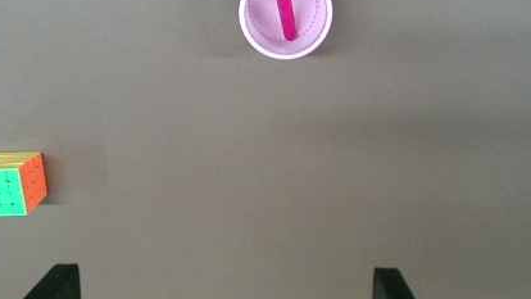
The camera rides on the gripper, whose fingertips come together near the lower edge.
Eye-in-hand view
Q1. What is the forward (approach-axis) distance from the jaw tips to the pink marker at x=289, y=17?
A1. roughly 36.8 centimeters

Q2. Is the pink marker at x=289, y=17 on the gripper's right or left side?
A2. right

Q3. up or down in the picture so the gripper points at the pink marker at x=289, y=17
A3. up

